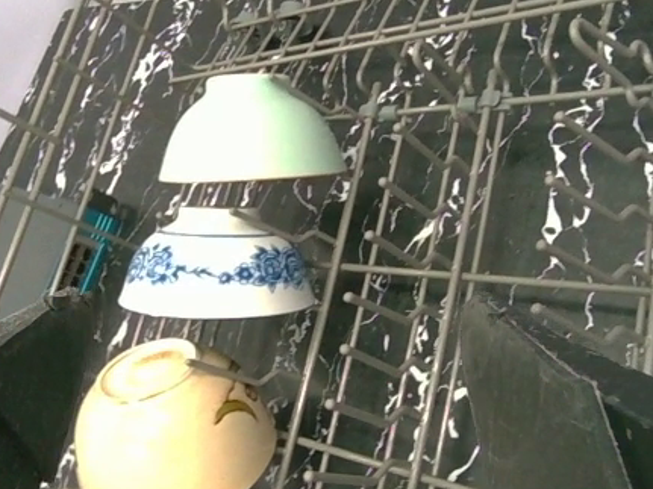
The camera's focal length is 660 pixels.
Prompt: what is distance of the blue-patterned white bowl at pixel (217, 270) to the camera
In cm, please.
Response: 35.3 cm

Prompt: What's the real length of the blue-patterned white bowl at pixel (217, 270), longest dimension in cm?
Response: 9.9 cm

Prompt: How far is the tan bowl at pixel (173, 436) from me, looking through this camera in cm?
Response: 33.2 cm

